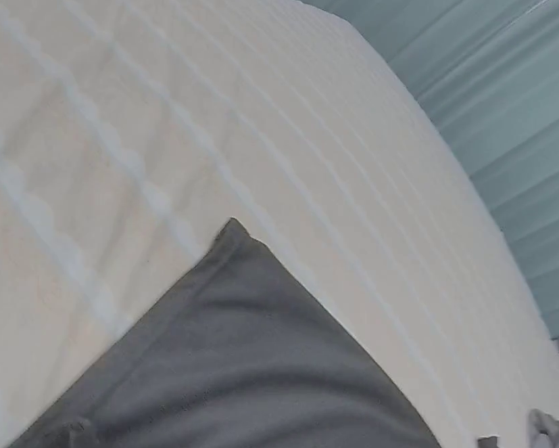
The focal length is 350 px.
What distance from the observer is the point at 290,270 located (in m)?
0.277

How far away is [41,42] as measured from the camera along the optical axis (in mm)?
238

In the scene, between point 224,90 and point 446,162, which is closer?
point 224,90

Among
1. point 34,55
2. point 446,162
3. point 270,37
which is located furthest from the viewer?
point 446,162

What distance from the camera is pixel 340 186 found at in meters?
0.410

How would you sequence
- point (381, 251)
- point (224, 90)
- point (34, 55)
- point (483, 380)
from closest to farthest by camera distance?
point (34, 55), point (224, 90), point (381, 251), point (483, 380)

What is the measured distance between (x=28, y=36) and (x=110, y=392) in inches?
10.97

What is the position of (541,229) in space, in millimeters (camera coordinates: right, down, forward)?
(1159, -40, 1421)

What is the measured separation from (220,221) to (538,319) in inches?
50.90

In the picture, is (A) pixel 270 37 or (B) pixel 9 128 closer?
(B) pixel 9 128

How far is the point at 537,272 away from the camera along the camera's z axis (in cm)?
148.2

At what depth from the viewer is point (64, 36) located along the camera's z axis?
0.846 feet

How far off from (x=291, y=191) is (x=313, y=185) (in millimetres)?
41

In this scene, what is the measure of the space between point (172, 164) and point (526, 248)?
1.723 metres

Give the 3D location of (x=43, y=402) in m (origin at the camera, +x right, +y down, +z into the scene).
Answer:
(-0.104, 0.074, 0.119)

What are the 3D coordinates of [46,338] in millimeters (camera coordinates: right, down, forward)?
(-109, 49, 136)

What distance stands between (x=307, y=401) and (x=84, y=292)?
15.2cm

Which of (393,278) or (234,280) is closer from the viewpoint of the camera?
(234,280)

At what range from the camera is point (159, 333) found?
17.1cm

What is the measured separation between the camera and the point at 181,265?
0.211 metres

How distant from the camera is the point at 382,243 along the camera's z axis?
0.411 metres

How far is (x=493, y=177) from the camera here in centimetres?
146.9

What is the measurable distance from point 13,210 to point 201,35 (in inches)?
13.00
